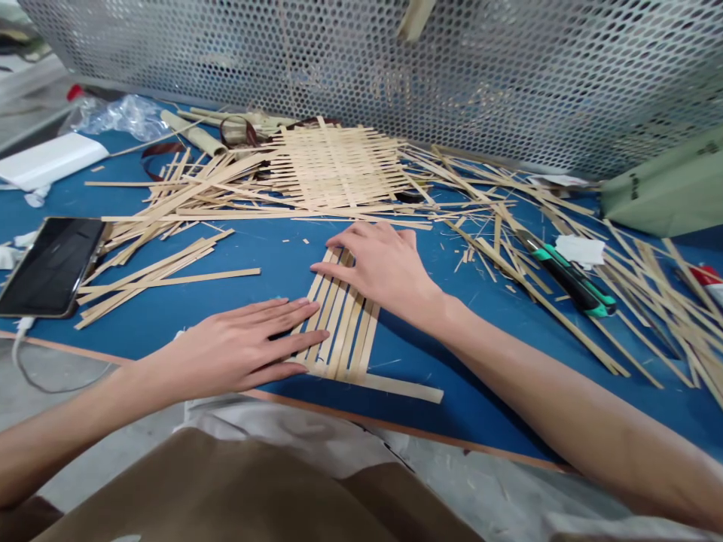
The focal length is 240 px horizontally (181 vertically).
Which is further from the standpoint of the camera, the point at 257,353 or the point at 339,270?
the point at 339,270

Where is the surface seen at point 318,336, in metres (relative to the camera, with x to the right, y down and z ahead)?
(-0.046, 0.092, 0.249)

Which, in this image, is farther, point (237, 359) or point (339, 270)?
point (339, 270)

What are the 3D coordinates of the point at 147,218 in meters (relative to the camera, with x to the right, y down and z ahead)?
(-0.275, -0.092, 0.249)

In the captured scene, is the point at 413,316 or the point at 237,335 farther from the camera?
the point at 413,316

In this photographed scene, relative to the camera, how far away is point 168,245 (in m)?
0.259

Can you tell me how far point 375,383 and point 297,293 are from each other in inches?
5.86

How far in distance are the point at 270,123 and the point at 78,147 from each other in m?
0.308

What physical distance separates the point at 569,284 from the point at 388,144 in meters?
0.376

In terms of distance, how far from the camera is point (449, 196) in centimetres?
46.5

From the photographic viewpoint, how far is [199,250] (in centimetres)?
26.1

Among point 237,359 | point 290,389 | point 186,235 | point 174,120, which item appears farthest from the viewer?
point 174,120

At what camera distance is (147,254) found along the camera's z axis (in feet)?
0.797

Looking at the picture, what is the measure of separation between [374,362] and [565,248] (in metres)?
0.379

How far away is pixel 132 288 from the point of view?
21.3 cm

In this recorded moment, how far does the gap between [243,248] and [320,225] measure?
11.9 cm

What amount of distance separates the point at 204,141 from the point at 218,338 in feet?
1.332

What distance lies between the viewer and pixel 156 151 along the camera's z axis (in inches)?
11.91

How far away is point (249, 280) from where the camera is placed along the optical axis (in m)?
0.269

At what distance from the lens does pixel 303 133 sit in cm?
37.1

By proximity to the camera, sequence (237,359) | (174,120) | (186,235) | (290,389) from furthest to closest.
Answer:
(174,120) → (186,235) → (290,389) → (237,359)

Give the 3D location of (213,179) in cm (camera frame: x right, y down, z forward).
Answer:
(-21.4, -18.1, 30.8)

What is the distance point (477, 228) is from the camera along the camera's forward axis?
435 millimetres
